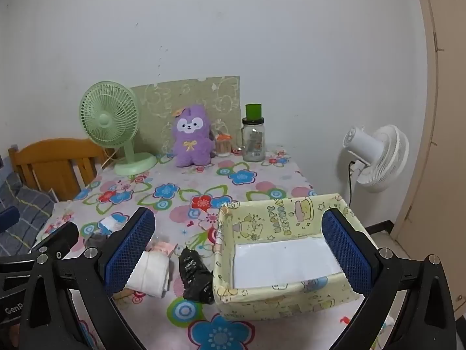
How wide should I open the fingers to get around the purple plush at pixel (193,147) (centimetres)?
12.5
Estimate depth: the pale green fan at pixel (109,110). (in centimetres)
50.0
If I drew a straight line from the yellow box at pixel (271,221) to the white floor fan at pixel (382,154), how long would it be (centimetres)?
60.2
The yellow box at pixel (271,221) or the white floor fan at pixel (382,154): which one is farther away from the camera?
white floor fan
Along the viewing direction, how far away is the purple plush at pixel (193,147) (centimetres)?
65.6
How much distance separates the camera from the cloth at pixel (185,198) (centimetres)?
49.4
